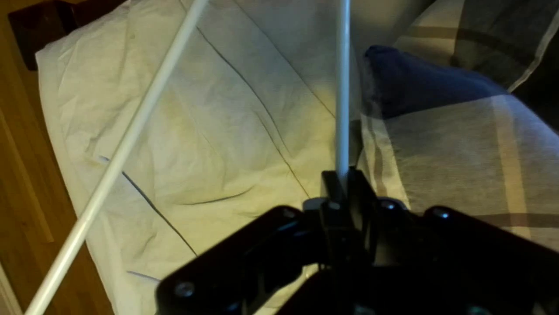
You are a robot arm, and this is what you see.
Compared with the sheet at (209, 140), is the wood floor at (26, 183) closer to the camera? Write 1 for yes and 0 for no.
0
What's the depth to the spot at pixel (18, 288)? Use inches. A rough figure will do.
53 inches
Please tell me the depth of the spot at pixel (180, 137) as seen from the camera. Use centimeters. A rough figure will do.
36 centimeters
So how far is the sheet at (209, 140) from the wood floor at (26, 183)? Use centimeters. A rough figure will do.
124 centimeters
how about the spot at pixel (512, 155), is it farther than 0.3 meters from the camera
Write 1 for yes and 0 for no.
0
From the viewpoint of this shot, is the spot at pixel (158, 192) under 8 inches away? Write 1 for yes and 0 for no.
0
